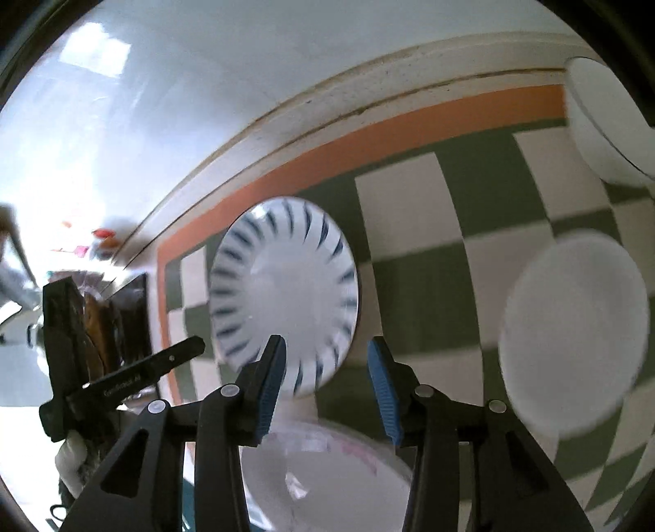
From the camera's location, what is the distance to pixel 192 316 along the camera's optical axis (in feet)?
1.029

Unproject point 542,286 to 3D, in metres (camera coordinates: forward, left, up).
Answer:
(0.131, -0.147, -0.008)

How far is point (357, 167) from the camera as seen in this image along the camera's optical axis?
20.5 cm

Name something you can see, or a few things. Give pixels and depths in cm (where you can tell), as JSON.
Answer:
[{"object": "blue-dashed plate", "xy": [287, 282], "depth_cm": 23.3}, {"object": "plain white round dish", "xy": [573, 332]}]

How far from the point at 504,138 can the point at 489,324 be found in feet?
0.477

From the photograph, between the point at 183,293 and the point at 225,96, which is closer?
the point at 225,96

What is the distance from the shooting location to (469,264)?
0.525 feet

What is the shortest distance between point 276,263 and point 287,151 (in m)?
0.120

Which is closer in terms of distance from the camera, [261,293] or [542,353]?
[542,353]

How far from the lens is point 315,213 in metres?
0.198

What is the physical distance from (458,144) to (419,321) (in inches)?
5.64

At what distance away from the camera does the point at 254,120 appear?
8.33 inches

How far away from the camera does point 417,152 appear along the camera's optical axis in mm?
180

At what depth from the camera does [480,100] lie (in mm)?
151

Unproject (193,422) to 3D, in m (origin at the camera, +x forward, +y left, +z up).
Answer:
(0.061, 0.043, -0.046)

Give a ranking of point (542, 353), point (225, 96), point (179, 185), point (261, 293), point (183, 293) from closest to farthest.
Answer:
point (542, 353)
point (225, 96)
point (261, 293)
point (179, 185)
point (183, 293)

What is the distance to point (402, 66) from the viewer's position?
153 millimetres

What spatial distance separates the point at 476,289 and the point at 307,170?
182 mm
